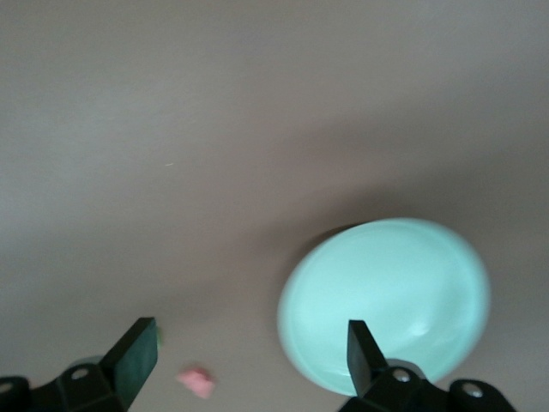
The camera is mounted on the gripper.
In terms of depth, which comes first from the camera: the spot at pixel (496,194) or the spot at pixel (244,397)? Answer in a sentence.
The spot at pixel (496,194) is nearer.
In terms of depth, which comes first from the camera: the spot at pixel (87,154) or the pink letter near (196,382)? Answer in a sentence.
The spot at pixel (87,154) is nearer.
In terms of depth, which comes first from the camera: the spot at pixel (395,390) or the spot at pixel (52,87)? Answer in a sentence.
The spot at pixel (395,390) is nearer.
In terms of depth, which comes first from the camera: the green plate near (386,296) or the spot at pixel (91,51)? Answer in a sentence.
The spot at pixel (91,51) is nearer.
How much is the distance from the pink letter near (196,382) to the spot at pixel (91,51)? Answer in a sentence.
I get 341 millimetres.
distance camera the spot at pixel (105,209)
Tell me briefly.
Maybe 313 millimetres.
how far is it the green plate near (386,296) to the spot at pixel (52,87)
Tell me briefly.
Estimated: 366 millimetres.
